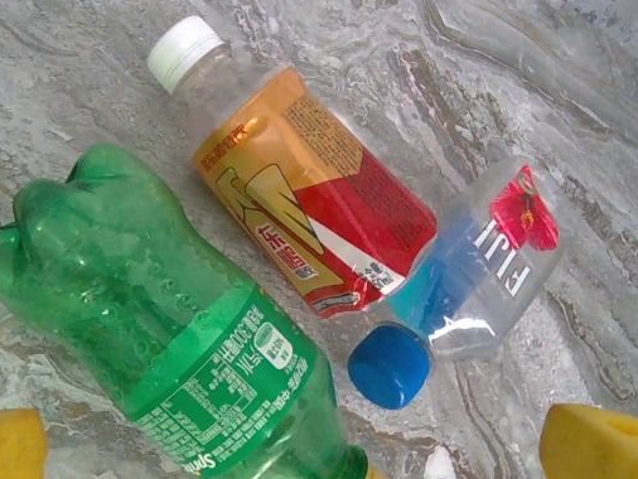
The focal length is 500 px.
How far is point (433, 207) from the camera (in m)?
0.289
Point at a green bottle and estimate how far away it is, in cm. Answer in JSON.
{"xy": [102, 264], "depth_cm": 14.0}
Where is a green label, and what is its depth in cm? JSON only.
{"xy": [240, 390], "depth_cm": 14.3}
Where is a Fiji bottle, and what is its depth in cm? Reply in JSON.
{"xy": [506, 232], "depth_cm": 23.2}
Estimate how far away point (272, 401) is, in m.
0.146
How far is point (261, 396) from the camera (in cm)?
14.5
